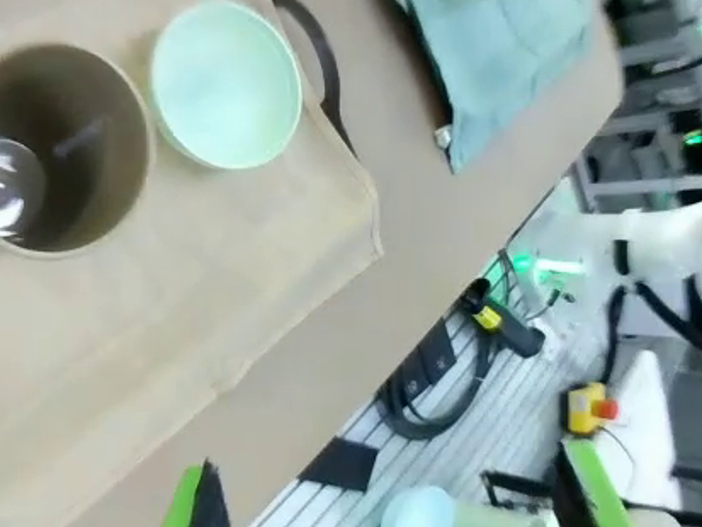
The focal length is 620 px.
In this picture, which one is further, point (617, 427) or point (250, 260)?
point (617, 427)

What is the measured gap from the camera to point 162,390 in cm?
39.4

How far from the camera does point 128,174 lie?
0.25 m

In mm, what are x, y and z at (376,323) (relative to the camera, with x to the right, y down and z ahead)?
(23, 55, 559)

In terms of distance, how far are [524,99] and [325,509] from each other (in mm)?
550

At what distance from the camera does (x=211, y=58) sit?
39.4cm

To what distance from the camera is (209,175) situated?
0.43 m

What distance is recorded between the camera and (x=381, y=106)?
56.0cm

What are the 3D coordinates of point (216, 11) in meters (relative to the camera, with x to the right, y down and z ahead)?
(-0.091, -0.169, 0.386)

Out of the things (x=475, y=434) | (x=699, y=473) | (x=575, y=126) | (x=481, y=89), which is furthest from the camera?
(x=699, y=473)

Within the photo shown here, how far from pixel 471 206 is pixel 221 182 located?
1.007 feet

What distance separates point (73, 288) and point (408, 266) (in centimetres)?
31.7

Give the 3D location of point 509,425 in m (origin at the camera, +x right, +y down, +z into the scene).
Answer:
(0.256, 0.264, 0.958)

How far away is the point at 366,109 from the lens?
0.55 metres

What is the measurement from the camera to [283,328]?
19.29 inches

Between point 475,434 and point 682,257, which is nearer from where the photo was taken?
point 682,257

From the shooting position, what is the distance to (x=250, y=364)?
1.540ft

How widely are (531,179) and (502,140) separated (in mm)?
74

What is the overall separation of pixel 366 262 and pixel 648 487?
3.524 feet

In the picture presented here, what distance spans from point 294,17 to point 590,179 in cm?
253.8

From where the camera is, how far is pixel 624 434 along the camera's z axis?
3.673 ft

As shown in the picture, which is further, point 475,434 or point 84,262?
point 475,434

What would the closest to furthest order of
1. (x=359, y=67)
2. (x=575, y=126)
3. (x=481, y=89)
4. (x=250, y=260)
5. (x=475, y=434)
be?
(x=250, y=260)
(x=359, y=67)
(x=481, y=89)
(x=575, y=126)
(x=475, y=434)
